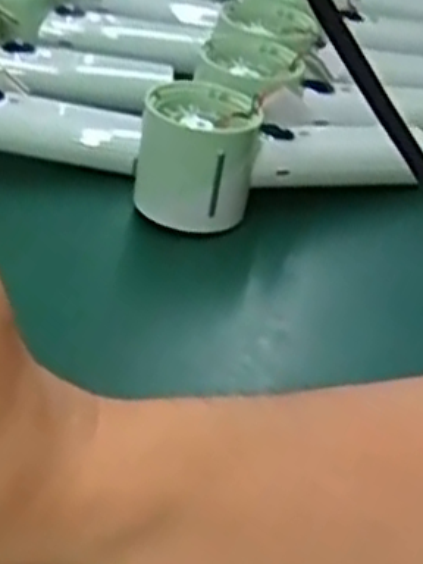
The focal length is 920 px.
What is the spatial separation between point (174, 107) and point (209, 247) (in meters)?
0.078

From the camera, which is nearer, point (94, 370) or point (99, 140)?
point (94, 370)

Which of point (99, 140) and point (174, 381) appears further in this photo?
point (99, 140)

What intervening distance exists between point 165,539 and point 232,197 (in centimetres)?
30.7

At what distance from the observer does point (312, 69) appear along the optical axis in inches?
23.09

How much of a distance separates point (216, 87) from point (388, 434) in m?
0.324

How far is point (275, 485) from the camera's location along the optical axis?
224mm

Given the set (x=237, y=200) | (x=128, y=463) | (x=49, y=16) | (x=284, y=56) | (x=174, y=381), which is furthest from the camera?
(x=49, y=16)

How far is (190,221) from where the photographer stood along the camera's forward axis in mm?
506

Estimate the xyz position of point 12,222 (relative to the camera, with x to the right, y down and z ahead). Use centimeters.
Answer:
(-11.5, -3.4, 54.4)

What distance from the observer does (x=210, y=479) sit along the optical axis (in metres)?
0.216

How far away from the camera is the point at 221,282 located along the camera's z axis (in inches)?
19.57

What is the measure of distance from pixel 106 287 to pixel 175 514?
0.291 meters

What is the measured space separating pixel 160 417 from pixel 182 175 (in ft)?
0.944

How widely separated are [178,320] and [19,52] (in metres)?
0.232

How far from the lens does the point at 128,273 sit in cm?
50.1

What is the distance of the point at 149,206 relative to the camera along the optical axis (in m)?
0.512

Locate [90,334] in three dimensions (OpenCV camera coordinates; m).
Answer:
(-0.063, 0.027, 0.480)

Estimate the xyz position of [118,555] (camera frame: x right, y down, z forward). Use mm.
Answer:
(-23, 66, 217)

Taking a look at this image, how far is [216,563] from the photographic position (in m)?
0.225

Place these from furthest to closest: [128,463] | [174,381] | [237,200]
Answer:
[237,200], [174,381], [128,463]

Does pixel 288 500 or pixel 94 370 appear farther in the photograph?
pixel 94 370

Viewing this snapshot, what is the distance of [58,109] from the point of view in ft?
1.860
